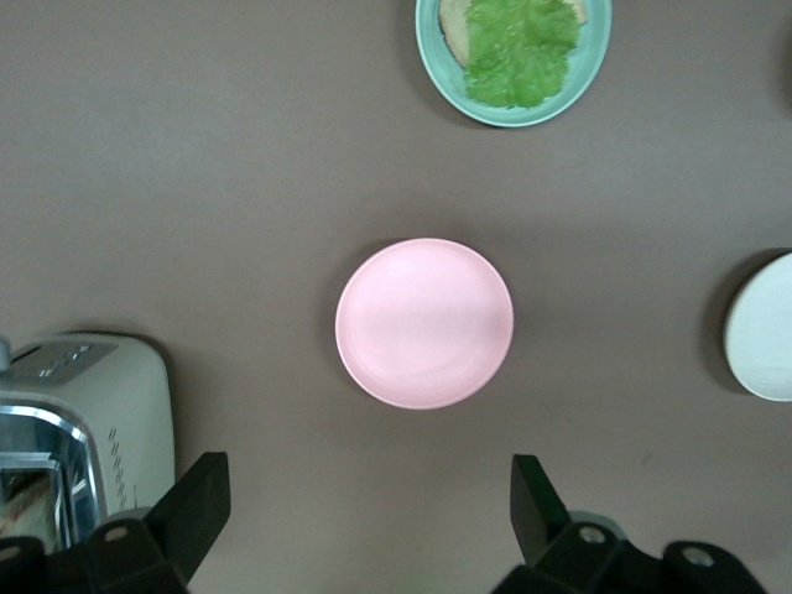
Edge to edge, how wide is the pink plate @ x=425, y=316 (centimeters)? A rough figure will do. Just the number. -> 20
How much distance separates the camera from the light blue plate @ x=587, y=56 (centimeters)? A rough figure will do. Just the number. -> 49
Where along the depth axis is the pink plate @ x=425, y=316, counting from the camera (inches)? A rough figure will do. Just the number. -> 22
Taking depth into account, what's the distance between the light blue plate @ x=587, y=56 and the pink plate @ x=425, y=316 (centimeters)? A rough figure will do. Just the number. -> 32
